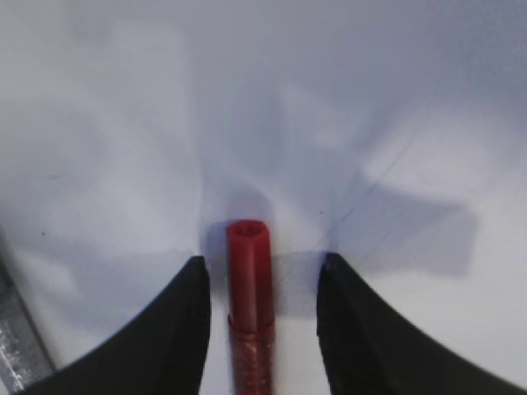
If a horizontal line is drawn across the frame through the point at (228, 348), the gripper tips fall above it.
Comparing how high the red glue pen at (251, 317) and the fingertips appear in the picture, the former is lower.
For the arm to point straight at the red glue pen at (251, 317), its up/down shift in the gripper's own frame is 0.3 in down.
